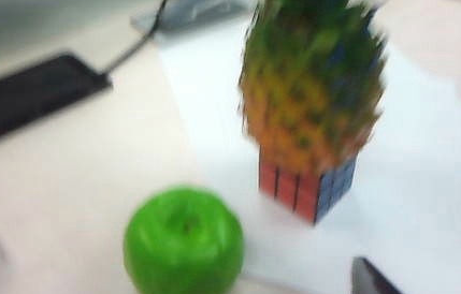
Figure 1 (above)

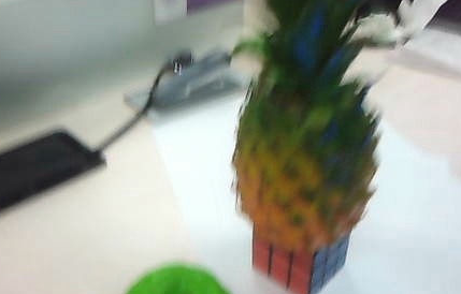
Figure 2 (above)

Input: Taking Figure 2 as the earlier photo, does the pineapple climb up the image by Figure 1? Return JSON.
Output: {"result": "yes"}
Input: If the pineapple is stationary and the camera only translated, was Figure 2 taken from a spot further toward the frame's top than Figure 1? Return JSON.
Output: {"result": "yes"}
